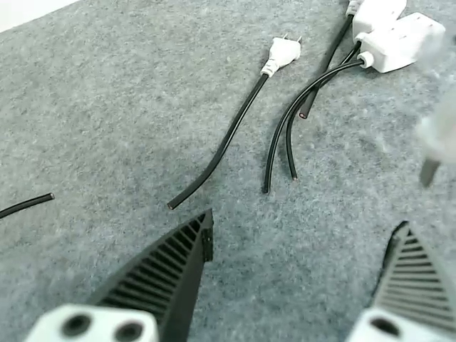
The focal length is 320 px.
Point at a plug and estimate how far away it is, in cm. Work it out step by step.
Position in the image: (286, 50)
Opposite edges: (269, 51), (293, 60)
Span in the image = sqrt((293 - 269)**2 + (60 - 51)**2) = 26 px
Actual span ~ 2.0 cm
Depth = focal length * actual span / span in the image = 320 * 2.0 / 26 = 24.6 cm
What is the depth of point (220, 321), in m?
0.18
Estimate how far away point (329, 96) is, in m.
0.23
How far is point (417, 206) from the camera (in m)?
0.18
